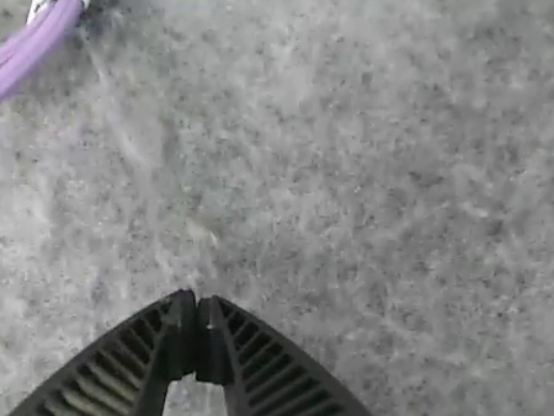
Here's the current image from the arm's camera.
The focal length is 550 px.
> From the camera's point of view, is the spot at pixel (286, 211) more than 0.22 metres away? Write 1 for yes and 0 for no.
0
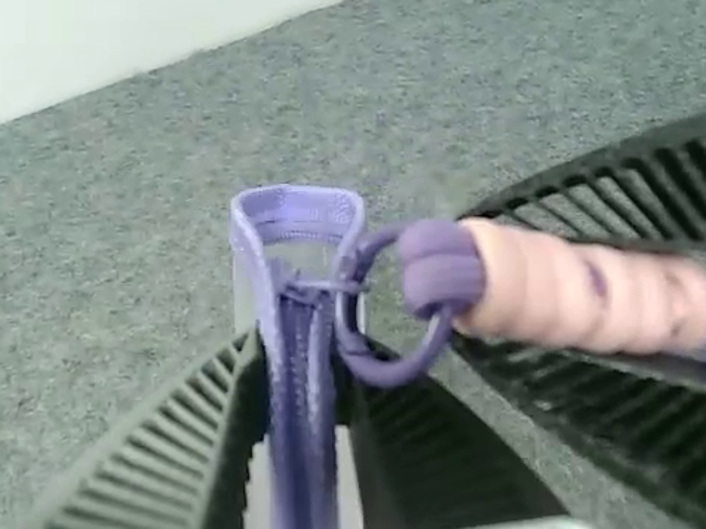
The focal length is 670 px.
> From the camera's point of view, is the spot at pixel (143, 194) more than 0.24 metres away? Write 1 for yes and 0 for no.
1
